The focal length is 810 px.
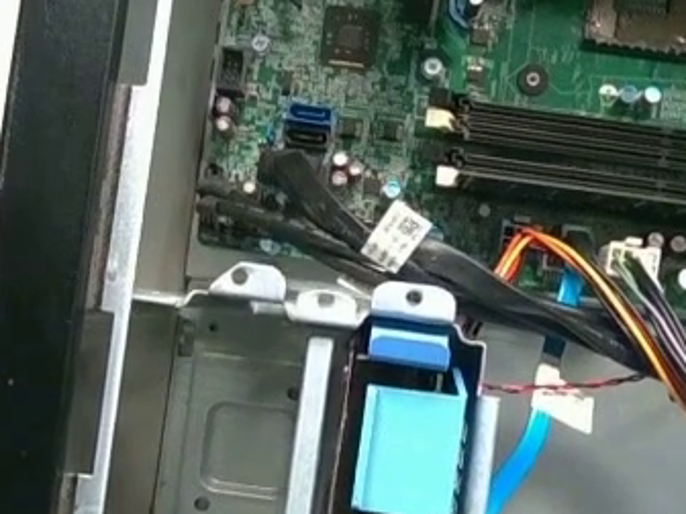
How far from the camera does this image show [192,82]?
285 mm

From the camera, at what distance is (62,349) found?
0.151 metres

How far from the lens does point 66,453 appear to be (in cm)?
15.4

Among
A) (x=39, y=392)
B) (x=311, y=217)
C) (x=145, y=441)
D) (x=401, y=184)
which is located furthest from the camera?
(x=401, y=184)

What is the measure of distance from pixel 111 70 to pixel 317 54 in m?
0.167

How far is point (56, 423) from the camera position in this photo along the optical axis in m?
0.150

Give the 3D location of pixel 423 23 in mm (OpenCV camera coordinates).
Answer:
(28, -81, 284)

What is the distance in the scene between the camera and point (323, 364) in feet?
0.555

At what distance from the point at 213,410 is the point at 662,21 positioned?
0.230 meters

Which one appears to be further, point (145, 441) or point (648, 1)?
point (648, 1)

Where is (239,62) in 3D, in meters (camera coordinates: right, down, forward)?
(-0.038, -0.072, 0.307)

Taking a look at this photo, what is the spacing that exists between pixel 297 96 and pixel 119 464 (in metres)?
0.149

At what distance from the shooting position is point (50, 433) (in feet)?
0.493

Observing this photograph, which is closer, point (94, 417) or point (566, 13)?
point (94, 417)

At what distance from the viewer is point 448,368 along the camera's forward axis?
17.7 cm

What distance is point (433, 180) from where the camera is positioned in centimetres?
30.9

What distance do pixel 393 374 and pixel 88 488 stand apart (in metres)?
0.064

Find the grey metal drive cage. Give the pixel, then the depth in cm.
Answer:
(239, 417), 31.9 cm
